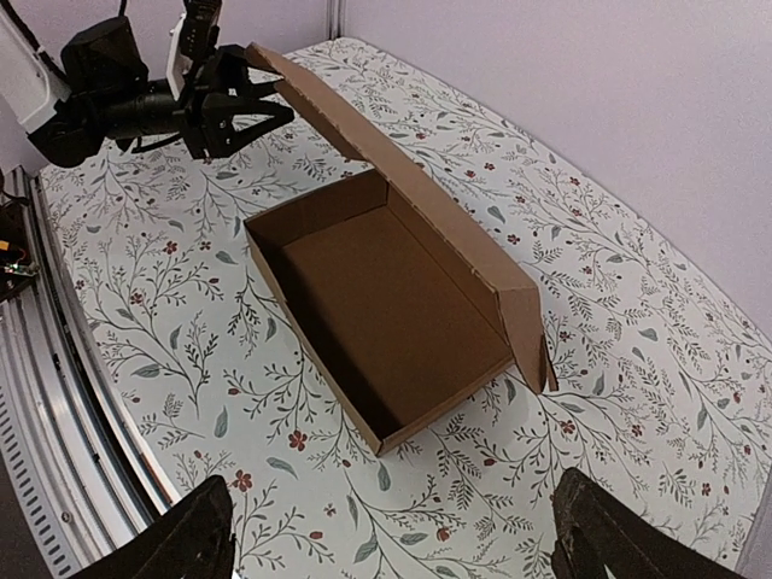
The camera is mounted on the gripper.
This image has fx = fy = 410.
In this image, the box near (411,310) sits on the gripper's right.
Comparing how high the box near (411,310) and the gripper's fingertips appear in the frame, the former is higher.
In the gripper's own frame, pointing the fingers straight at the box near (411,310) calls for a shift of 0.026 m right and 0.116 m down.
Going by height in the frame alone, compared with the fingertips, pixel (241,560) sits lower.
